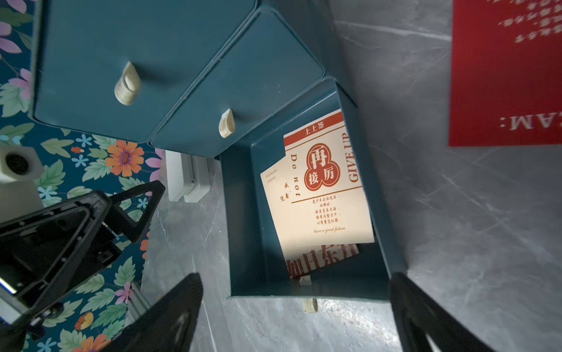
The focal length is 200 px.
Distance from the claw tips to the bowed red postcard is estimated at 21.8 centimetres.
